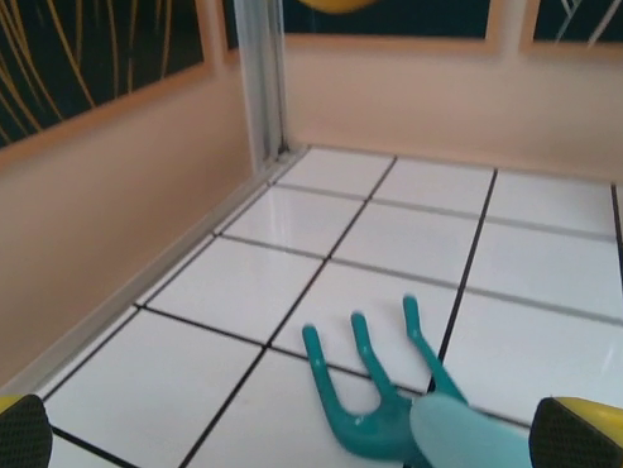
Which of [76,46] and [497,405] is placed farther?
[76,46]

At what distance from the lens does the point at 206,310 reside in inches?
13.28

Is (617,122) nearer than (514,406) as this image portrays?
No

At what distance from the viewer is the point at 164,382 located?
285 millimetres

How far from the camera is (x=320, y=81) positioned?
1.878 ft

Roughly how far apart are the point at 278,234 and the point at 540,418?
0.333 metres

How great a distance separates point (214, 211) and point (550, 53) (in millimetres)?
342

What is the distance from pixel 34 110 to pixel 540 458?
351 mm

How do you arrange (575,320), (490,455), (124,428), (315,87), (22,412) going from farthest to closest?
1. (315,87)
2. (575,320)
3. (124,428)
4. (490,455)
5. (22,412)

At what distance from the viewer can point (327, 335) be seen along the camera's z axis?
1.029 ft

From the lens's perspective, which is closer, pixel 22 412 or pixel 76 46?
pixel 22 412

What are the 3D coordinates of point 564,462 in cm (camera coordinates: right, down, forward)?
(4.3, 3.9, 8.6)

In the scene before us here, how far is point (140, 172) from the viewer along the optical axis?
0.425 metres

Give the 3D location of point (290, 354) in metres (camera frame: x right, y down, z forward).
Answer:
(-0.013, 0.073, 0.301)

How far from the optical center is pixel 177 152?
0.469 metres

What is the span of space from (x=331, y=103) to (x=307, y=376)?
0.375 meters

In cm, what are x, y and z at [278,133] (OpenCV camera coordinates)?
(-4.1, -12.3, 61.1)

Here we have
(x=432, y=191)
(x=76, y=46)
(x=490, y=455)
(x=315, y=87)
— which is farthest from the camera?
(x=315, y=87)

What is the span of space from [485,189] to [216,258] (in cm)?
25.5

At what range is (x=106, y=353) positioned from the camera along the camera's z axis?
1.005 ft

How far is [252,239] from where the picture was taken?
0.411 metres

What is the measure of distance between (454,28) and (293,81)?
0.186 metres

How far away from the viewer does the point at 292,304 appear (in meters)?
0.341
